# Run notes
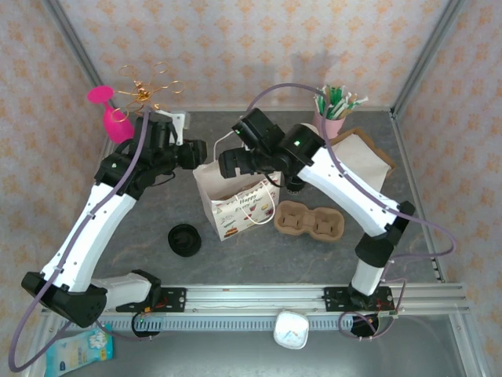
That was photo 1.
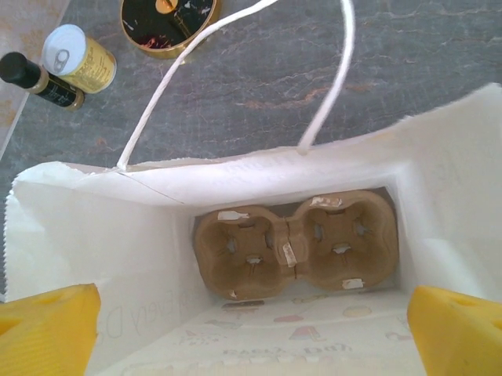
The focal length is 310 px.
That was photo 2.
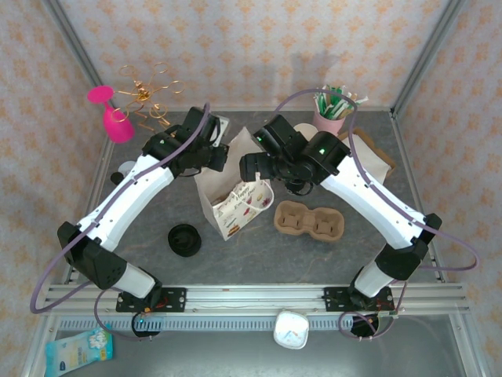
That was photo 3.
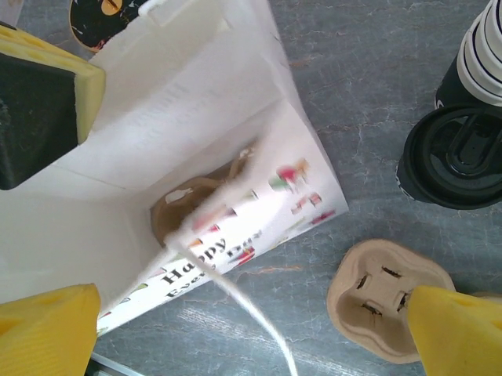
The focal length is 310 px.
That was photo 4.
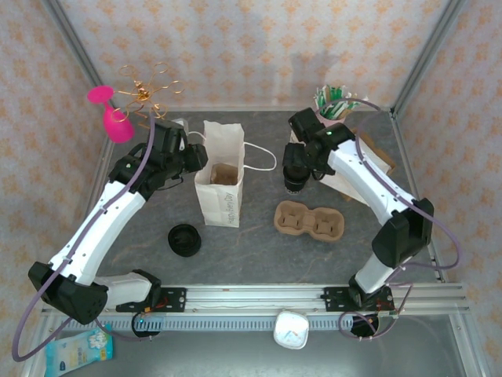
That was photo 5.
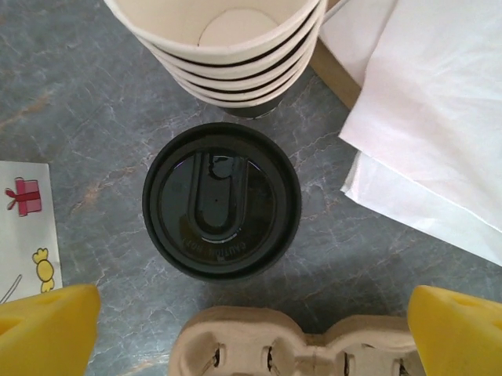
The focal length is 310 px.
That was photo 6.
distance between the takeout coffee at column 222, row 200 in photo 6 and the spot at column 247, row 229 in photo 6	0.019 metres.
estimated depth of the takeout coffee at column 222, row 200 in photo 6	0.156 metres.
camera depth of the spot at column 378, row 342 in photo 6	0.216 metres.
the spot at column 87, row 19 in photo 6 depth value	0.283 metres.
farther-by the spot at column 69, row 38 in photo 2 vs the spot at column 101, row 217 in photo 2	0.225 metres.
